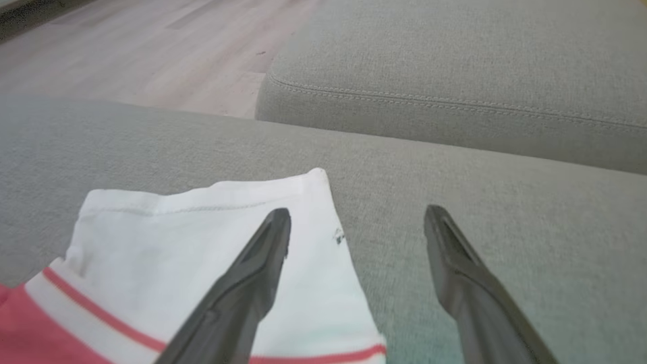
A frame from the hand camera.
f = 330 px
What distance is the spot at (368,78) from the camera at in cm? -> 38.0 cm
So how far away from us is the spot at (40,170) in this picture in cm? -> 24.4 cm
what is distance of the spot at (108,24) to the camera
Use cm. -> 167.1 cm
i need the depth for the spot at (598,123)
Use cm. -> 30.6 cm
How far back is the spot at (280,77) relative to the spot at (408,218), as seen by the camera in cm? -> 24.0 cm
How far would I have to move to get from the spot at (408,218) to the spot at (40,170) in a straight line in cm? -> 25.5 cm
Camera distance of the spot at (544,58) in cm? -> 34.8 cm
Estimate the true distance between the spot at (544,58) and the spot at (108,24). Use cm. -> 193.5 cm
